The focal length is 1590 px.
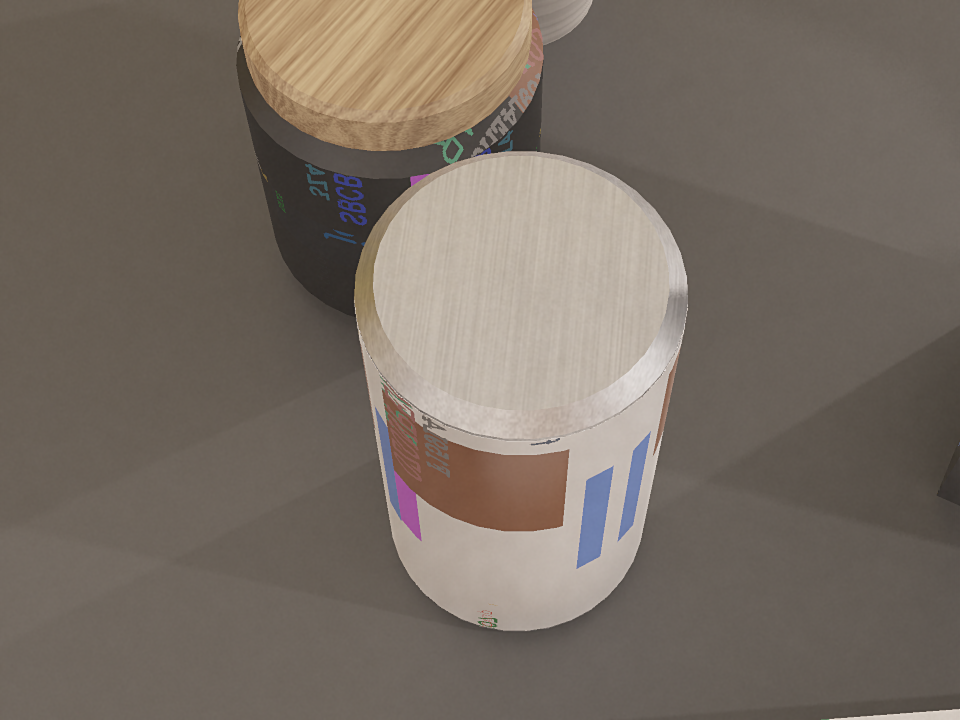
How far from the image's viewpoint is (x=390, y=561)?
0.412 m

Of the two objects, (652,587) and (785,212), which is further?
(785,212)

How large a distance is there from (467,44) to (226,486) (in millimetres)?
136

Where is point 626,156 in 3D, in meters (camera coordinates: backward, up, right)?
(-0.471, 0.060, 0.044)

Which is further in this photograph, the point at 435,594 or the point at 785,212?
the point at 785,212

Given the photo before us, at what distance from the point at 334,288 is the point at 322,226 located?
1.21 inches

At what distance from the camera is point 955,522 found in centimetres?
41.5

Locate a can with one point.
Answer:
[519, 380]

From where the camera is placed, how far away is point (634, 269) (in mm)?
311

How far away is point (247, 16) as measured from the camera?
374 millimetres

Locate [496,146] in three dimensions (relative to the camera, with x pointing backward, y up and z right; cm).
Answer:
(-38.3, 5.2, 0.4)

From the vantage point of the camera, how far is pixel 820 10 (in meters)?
0.496

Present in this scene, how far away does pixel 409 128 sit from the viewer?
36.5 centimetres

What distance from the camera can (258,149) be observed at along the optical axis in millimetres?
401

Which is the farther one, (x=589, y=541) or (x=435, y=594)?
(x=435, y=594)

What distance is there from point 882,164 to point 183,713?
0.253 metres

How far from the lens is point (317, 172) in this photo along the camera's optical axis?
0.381m

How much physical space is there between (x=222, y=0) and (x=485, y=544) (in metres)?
0.233
